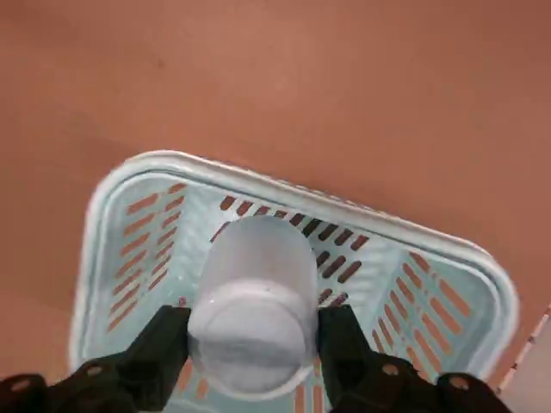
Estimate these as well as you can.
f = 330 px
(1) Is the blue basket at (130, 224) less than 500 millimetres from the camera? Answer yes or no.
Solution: Yes
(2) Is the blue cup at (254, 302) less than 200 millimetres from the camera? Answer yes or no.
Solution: Yes
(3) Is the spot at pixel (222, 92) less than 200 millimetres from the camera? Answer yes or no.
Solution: No
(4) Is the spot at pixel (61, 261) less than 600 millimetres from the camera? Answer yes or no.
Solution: Yes
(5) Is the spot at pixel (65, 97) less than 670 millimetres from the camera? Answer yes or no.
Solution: Yes
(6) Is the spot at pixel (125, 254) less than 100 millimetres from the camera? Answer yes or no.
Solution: No
